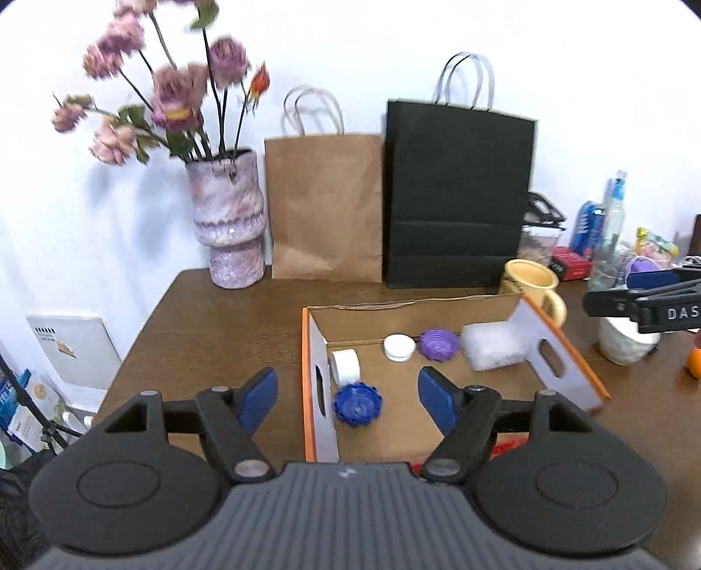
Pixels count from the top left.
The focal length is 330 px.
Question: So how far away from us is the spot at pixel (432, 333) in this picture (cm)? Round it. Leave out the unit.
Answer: 45

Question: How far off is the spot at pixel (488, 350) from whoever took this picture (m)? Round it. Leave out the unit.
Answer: 0.40

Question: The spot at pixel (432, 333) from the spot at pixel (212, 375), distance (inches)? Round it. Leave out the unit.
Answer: 12

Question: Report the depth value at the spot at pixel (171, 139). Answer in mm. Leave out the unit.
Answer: 410

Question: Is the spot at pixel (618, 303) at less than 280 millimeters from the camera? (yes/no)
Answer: yes

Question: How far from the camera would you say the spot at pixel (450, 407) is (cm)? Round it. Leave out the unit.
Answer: 10

